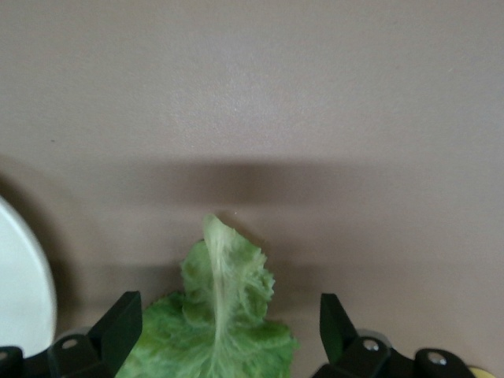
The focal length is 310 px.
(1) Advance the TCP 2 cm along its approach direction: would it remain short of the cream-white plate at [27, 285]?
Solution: Yes
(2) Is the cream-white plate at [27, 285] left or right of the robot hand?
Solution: left
